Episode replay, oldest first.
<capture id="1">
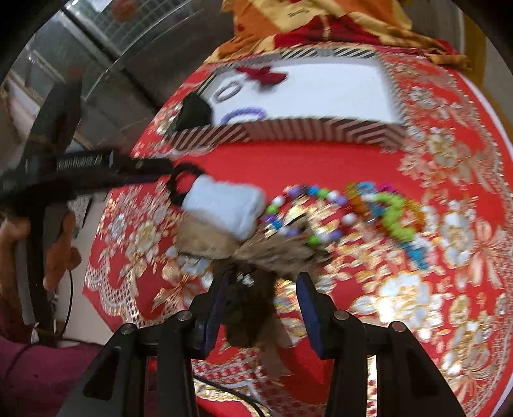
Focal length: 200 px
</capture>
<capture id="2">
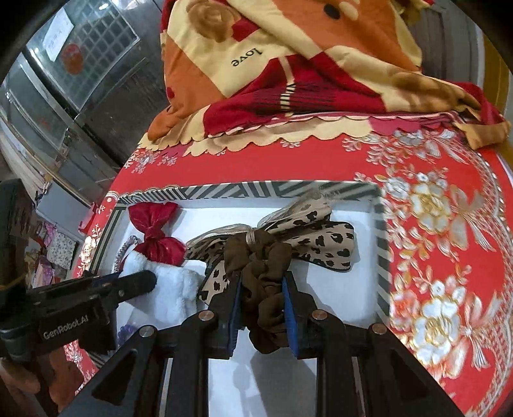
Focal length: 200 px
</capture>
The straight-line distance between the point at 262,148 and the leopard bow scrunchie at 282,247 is 15.5 cm.
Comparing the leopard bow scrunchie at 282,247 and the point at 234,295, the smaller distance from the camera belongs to the point at 234,295.
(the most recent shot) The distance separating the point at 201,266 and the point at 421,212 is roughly 21.0 cm.
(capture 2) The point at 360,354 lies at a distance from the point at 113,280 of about 16.3 cm.
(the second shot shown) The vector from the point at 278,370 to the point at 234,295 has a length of 7.8 cm.
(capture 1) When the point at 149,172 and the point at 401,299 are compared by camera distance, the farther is the point at 149,172.
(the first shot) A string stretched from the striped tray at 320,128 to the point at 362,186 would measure 7.3 cm.
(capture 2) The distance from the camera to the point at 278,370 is 11.5 cm.
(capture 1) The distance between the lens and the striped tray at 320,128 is 17.7 cm.
